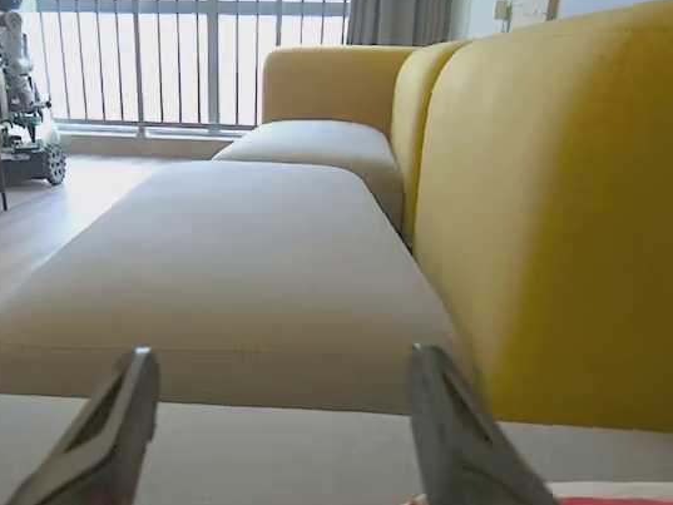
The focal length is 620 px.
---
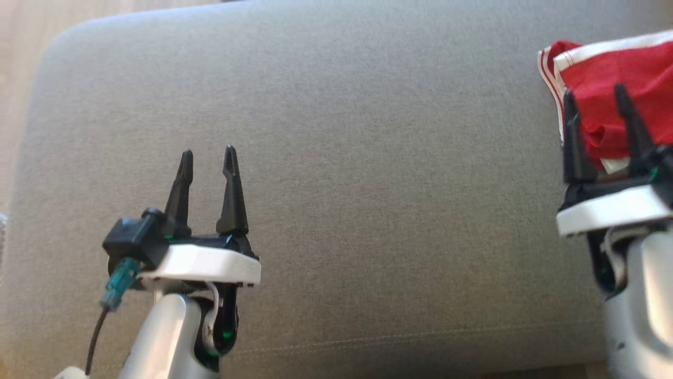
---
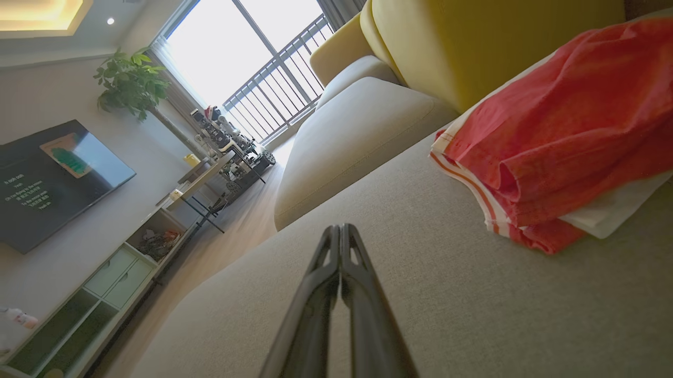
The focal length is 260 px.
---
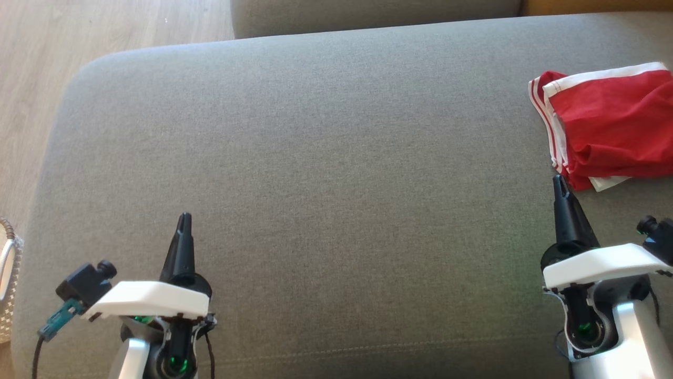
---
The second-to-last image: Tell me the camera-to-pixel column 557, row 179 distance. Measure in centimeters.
Somewhere near 15 centimetres.
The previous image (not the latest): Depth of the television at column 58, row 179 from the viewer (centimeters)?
The depth is 207 centimetres.
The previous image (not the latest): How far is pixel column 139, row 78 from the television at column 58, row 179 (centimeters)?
It comes to 138 centimetres.
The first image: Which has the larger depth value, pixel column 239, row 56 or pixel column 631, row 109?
Farther: pixel column 239, row 56
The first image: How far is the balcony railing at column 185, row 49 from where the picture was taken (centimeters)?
Around 368 centimetres.
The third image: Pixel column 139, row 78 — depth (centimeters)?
Depth: 282 centimetres.
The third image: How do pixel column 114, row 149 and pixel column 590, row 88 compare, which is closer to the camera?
It's pixel column 590, row 88.
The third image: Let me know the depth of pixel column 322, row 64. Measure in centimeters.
The depth is 258 centimetres.
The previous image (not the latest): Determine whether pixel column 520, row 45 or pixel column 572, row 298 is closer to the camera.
Pixel column 572, row 298 is in front.
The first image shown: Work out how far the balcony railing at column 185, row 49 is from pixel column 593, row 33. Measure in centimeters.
That's roughly 344 centimetres.
